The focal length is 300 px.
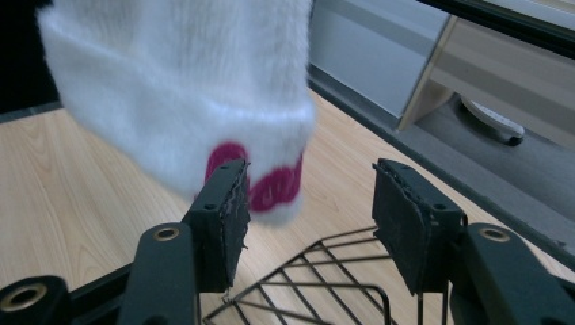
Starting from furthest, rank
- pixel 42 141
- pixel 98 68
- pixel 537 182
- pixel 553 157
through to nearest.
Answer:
pixel 553 157
pixel 537 182
pixel 42 141
pixel 98 68

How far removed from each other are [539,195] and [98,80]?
67.10 inches

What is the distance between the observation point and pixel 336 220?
1.295 ft

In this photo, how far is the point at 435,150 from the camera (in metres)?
1.456

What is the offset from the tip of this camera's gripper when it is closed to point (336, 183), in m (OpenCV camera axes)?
(0.066, 0.026, 0.331)

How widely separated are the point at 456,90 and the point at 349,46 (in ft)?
1.911

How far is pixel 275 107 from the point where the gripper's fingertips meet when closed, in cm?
5.4

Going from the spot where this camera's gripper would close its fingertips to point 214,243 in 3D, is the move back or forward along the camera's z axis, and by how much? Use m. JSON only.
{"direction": "back", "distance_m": 0.042}

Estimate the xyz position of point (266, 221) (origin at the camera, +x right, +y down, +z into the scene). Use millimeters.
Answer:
(-12, 36, 178)

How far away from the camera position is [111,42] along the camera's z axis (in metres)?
0.175

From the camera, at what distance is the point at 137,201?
0.376 m

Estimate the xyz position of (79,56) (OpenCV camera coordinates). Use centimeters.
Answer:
(-13.0, -6.6, 18.3)

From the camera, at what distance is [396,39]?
53.54 inches

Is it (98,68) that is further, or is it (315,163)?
(315,163)

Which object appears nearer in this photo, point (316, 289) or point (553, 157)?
point (316, 289)

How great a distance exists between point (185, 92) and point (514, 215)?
1477 millimetres

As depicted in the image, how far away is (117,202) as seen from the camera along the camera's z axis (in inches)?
14.63

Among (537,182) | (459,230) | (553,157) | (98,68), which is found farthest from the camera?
(553,157)

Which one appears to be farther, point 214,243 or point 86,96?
point 86,96

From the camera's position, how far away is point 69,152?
42.0cm

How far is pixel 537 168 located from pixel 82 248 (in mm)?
1857

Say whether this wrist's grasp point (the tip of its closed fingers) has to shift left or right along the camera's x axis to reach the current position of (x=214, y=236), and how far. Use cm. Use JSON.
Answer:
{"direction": "left", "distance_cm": 2.6}

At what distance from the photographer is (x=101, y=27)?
17.2 centimetres

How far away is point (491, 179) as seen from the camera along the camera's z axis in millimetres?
1360

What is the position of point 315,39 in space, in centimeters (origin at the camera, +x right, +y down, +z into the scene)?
(16.6, -71.6, 172.1)

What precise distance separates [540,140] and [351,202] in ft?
5.931

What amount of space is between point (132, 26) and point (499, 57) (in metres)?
1.344
